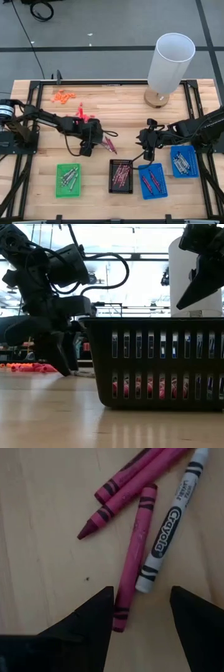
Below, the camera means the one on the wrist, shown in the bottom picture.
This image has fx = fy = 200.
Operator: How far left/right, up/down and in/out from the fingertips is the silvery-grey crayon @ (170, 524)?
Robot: 12 millimeters to the right, 38 millimeters up, 7 millimeters forward.
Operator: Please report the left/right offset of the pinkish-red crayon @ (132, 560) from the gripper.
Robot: 7 millimeters to the left.
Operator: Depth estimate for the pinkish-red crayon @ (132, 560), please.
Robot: Approximately 103 millimeters.
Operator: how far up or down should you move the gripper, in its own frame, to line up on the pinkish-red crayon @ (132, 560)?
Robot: 21 millimeters up.
